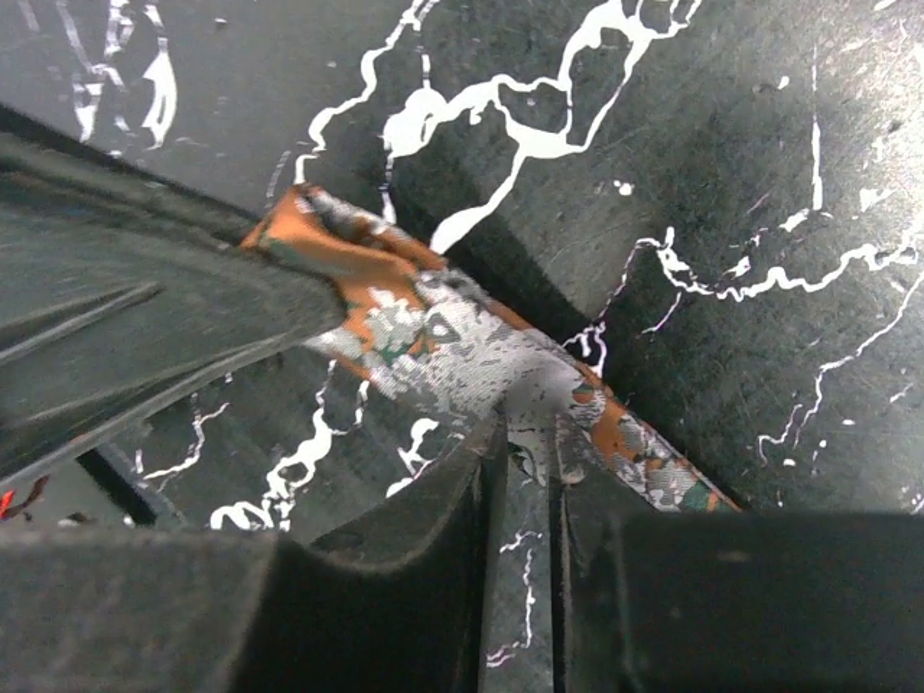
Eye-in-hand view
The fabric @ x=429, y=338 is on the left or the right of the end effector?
Left.
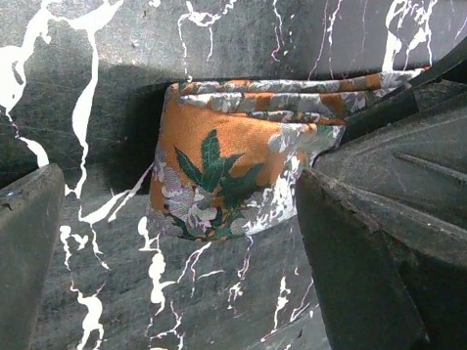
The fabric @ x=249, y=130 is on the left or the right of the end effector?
Right.
